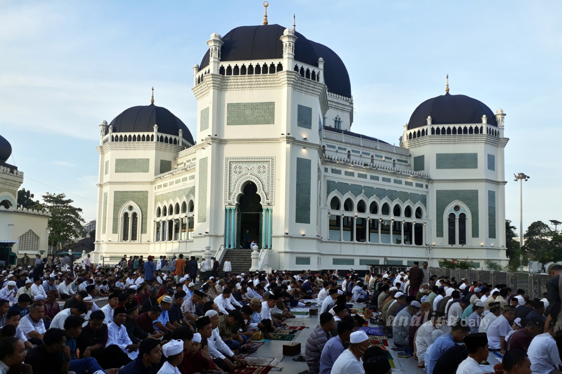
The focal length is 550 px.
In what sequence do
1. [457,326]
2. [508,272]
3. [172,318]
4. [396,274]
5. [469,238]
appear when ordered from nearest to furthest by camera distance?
[457,326]
[172,318]
[508,272]
[396,274]
[469,238]

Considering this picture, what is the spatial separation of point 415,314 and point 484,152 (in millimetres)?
29753

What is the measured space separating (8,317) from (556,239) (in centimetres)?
4092

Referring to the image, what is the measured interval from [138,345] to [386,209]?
29606 millimetres

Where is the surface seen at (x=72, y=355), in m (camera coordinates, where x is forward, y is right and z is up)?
(7.39, -2.79, -2.25)

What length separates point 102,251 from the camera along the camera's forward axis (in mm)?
39594

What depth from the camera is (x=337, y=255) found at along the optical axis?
3291cm

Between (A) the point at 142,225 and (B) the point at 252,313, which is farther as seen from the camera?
(A) the point at 142,225

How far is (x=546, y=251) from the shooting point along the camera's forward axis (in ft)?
133

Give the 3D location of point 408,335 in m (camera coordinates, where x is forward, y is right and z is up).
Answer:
(10.60, 2.45, -2.85)

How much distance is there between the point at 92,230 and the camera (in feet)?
262

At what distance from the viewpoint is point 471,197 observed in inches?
1490

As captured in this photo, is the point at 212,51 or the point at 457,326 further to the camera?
the point at 212,51

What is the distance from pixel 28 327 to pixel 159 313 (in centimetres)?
218

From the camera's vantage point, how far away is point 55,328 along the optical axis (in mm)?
6395

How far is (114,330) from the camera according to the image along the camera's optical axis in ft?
27.4

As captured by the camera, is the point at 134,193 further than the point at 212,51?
Yes

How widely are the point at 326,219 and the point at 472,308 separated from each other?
21.4 metres

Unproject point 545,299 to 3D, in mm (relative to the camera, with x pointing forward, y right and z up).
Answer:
(11297, 5409, -2300)

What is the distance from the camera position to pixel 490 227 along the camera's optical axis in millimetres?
37781

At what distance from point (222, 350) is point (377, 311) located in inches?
338

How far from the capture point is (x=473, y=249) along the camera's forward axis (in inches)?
1473

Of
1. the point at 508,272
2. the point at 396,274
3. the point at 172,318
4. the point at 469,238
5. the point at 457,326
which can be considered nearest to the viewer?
the point at 457,326
